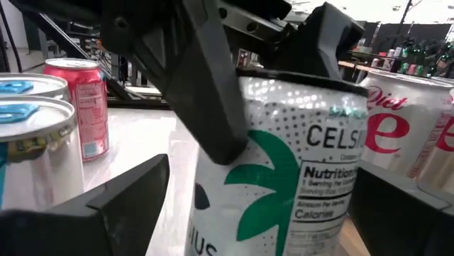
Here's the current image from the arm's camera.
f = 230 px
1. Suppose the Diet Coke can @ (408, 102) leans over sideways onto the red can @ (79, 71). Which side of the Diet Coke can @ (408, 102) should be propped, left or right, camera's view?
Left.
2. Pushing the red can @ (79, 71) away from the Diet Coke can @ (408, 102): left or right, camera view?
Left.
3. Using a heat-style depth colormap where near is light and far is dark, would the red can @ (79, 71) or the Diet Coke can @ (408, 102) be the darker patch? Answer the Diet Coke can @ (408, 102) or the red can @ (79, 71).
The red can.
